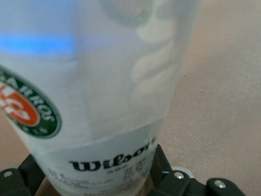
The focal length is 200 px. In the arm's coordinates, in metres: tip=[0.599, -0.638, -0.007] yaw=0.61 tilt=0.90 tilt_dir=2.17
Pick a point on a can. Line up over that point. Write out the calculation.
Can: pixel (100, 60)
Where the gripper would land: (100, 158)
Offset right in the image ≈ 0.007 m
Offset up in the image ≈ -0.020 m (measured in the arm's xy plane; from this camera angle, the point appears above the landing spot)
Image right, in the arm's axes = (cos(yaw), sin(yaw)) = (cos(0.61), sin(0.61)) = (0.820, 0.573)
Image up, in the arm's axes = (-sin(yaw), cos(yaw)) = (-0.573, 0.820)
Move = offset right × image right + offset up × image up = 0.007 × (0.820, 0.573) + (-0.020) × (-0.573, 0.820) = (0.017, -0.012) m
Target = tip + move = (0.599, -0.638) + (0.017, -0.012) = (0.616, -0.650) m
Distance to move = √(0.017² + (-0.012)²) = 0.021 m
Lined up before the move (within 0.02 m)? 0.021 ≥ 0.02, so no
